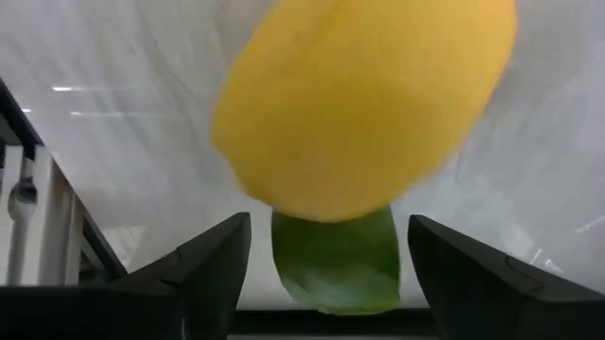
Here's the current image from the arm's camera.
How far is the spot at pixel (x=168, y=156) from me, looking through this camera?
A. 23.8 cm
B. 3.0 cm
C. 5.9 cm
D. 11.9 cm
D. 11.9 cm
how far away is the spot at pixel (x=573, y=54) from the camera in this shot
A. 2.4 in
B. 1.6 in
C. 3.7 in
C. 3.7 in
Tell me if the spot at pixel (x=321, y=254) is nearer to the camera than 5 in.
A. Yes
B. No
A. Yes
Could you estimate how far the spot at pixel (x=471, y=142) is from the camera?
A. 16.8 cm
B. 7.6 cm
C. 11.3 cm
C. 11.3 cm
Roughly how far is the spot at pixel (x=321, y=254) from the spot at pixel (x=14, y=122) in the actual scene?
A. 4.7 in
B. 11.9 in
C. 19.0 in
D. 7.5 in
A. 4.7 in
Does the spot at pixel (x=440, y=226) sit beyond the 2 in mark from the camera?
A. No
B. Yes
B. Yes
